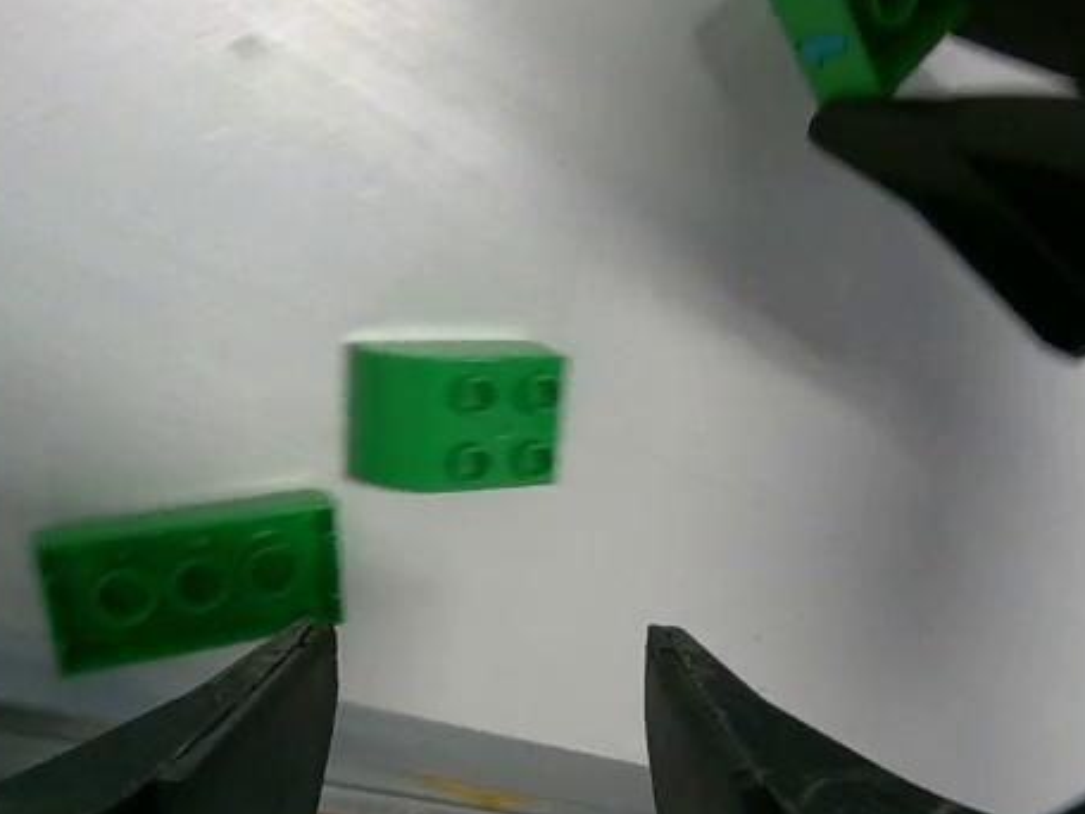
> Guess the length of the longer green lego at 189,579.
About 6.2 cm
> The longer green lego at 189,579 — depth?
About 20.7 cm
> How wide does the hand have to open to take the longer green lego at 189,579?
About 3.3 cm
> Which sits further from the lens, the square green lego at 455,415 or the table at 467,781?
The table
